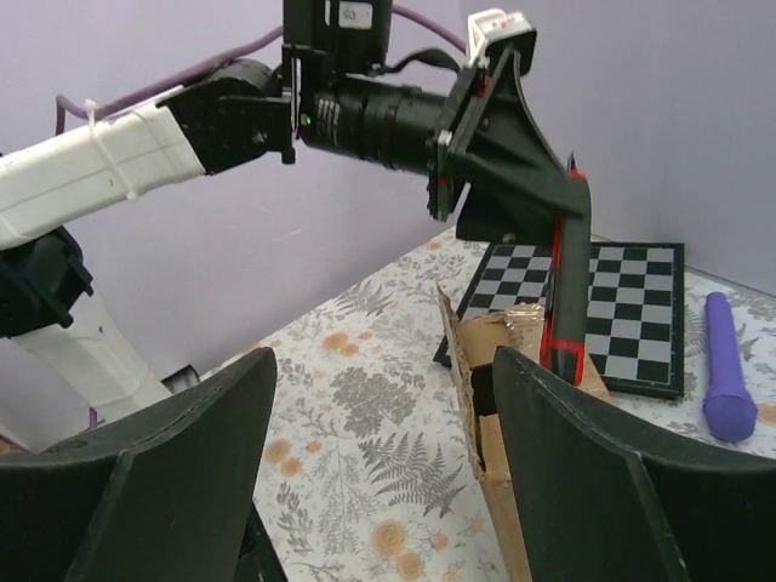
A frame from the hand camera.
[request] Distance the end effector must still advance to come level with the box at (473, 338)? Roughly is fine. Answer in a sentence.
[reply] For the fingertips to be even with the box at (473, 338), the arm must advance 17 centimetres.
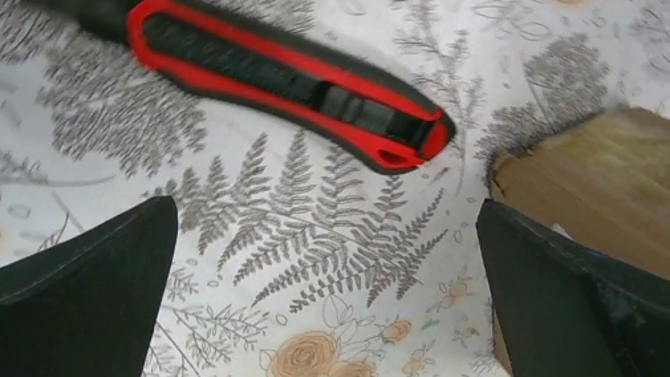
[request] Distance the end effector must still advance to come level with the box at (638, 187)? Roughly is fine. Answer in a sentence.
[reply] For the fingertips to be even with the box at (638, 187), the arm must advance 5 centimetres.
